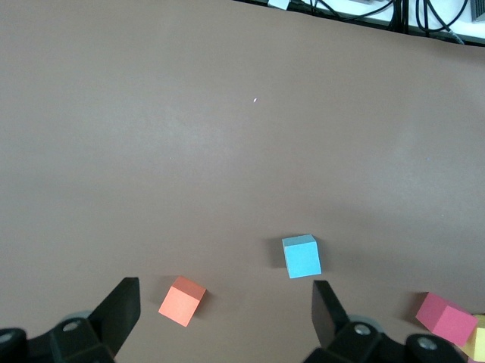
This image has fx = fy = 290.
Q1. Does nudging the yellow block at (474,348) toward the right edge of the picture mean closing in on the light blue cube at (300,249) sideways?
A1. no

Q2. In a horizontally flipped copy of this photo, is the orange cube at (184,296) to the right or left of the yellow block at (474,348)?
A2. right

Q3. If the light blue cube at (300,249) were pushed sideways until it fit snugly against the pink cube at (445,319), which way would it travel in the photo, right or left?
A3. right

Q4. Sorting the pink cube at (445,319) and the orange cube at (184,296) by pixel x in descending order, which comes first, the pink cube at (445,319) or the orange cube at (184,296)?
A4. the pink cube

